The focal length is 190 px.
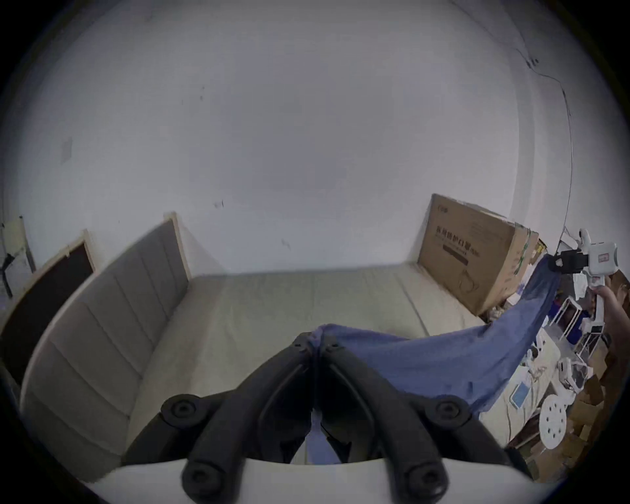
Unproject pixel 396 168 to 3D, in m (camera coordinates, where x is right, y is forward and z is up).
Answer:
(0.446, 0.894, 0.461)

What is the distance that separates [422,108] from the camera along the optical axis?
73.7 centimetres

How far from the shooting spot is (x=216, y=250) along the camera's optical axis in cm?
92.0

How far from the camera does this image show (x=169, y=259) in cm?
70.8

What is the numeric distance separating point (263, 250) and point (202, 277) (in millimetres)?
396

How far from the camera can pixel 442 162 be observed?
908 millimetres

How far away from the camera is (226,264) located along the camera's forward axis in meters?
0.966

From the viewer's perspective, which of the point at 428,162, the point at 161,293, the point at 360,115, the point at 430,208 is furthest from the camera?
the point at 430,208

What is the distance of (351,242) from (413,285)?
435 mm

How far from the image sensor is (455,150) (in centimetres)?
87.7

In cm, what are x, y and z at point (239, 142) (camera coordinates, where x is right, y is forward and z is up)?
(-34.7, 71.2, 50.7)

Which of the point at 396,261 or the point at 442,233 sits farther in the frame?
the point at 396,261

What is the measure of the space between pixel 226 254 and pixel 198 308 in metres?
0.335

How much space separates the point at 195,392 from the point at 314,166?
1011 mm

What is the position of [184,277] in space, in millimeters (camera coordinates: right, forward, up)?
(-702, 839, -131)

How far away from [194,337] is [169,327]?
15.1cm

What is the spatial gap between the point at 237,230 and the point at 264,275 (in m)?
0.287

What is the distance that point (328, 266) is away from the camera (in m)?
1.087

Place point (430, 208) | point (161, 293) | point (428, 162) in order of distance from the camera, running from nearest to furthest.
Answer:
point (161, 293) → point (428, 162) → point (430, 208)

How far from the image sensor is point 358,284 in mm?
958

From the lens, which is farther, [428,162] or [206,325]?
[428,162]

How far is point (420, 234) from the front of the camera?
1.118 m

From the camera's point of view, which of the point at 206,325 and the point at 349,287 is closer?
the point at 206,325
